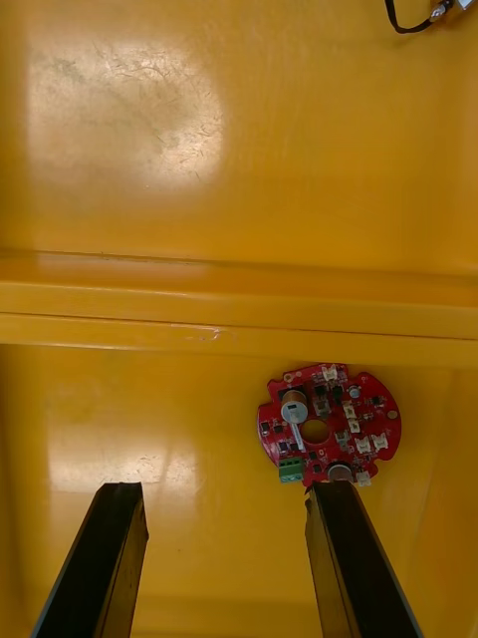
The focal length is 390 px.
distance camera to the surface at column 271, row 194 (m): 0.226
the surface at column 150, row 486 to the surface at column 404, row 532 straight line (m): 0.189
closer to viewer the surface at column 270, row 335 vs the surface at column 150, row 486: surface at column 270, row 335
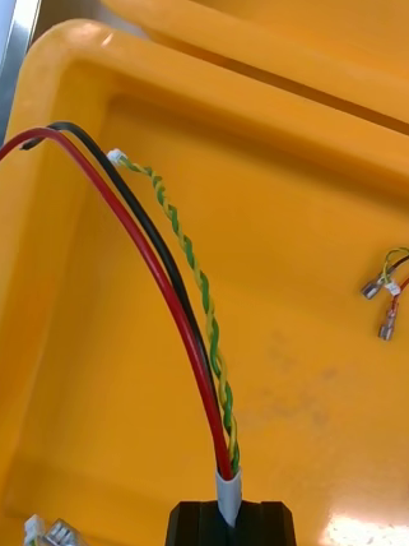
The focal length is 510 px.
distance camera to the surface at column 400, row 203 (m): 0.265
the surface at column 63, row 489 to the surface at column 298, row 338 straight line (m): 0.176
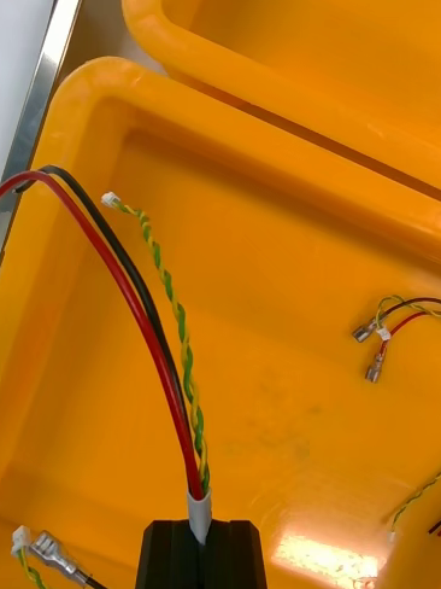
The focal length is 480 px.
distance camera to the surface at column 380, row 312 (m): 0.275
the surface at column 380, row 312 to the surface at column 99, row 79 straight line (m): 0.190
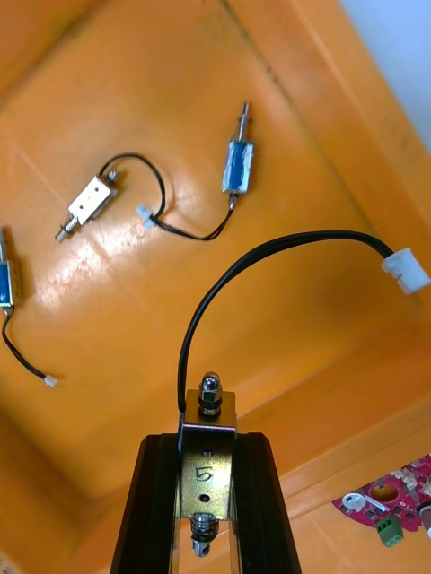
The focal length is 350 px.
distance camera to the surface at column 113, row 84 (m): 0.212
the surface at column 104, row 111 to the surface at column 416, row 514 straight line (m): 0.359
